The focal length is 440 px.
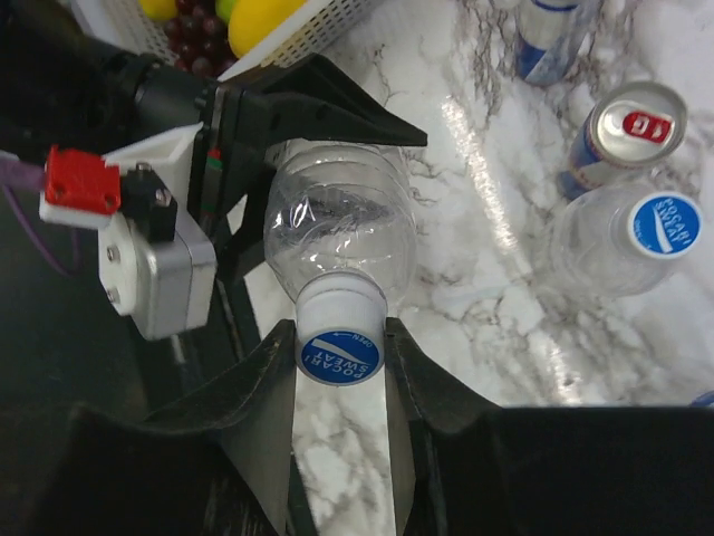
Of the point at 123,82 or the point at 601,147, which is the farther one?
the point at 601,147

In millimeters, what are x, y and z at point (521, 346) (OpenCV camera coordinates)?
(146, 69, 394)

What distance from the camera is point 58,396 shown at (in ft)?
1.756

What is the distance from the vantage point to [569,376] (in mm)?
382

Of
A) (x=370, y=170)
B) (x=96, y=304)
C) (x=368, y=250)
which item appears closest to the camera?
(x=368, y=250)

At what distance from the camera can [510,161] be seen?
40.2 centimetres

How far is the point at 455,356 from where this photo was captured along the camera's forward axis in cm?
40.9

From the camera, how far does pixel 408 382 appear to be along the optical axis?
0.294ft

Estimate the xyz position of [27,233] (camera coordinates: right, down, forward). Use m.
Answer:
(-0.428, -0.047, 0.557)

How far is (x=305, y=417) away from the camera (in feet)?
0.336

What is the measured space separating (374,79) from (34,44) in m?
0.333

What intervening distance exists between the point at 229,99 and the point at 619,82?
0.363 m

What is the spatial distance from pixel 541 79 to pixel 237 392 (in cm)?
40.0

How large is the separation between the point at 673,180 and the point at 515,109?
145 mm

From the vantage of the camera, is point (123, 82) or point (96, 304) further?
point (96, 304)

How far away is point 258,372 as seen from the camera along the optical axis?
97 mm

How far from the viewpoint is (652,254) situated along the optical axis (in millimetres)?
184
